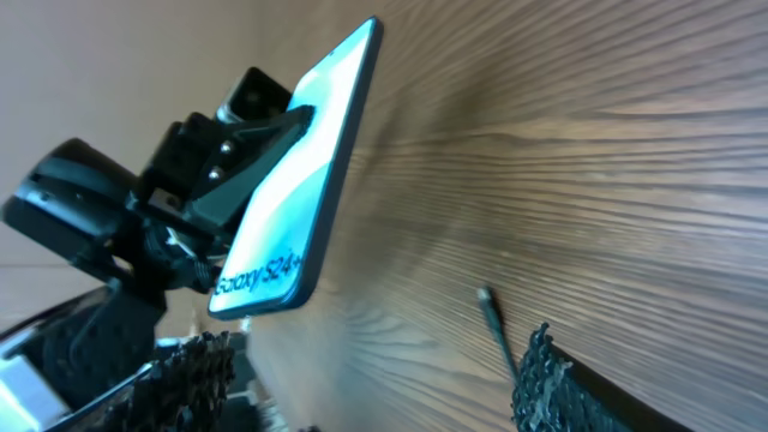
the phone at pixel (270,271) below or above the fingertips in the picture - Above.
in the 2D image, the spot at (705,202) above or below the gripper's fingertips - Above.
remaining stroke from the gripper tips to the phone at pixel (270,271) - 5 cm.
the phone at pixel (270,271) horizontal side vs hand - Left.
